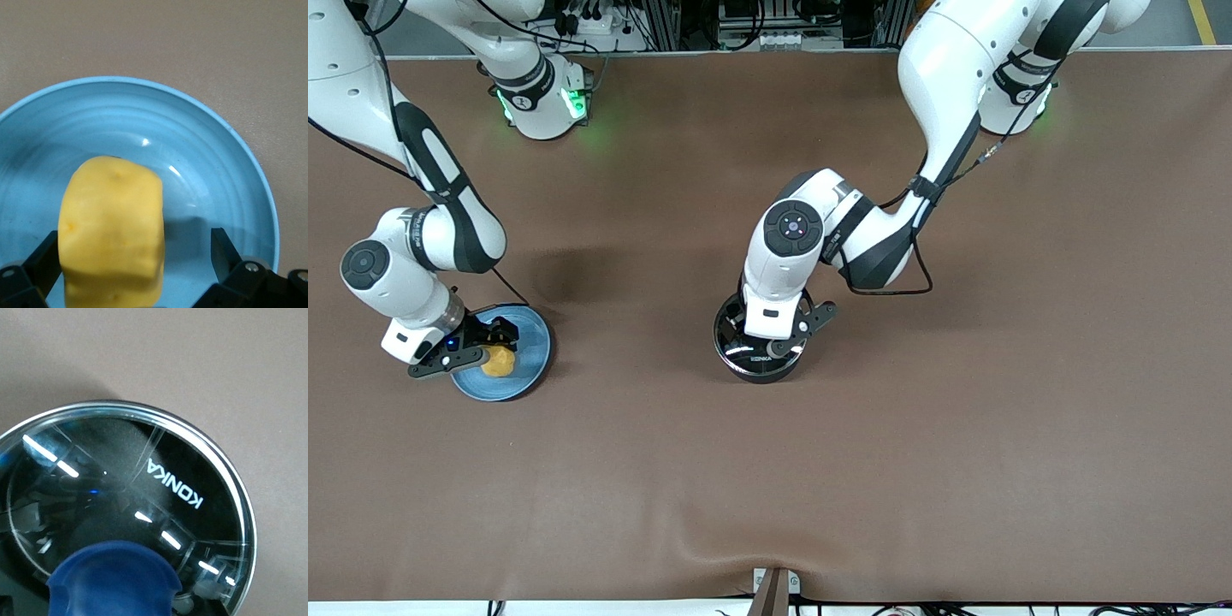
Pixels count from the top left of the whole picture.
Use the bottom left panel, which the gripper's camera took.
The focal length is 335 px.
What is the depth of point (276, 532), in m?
0.287
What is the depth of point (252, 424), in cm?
26.0
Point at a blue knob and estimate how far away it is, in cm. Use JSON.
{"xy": [110, 605], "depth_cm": 14.2}
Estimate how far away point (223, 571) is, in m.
0.199
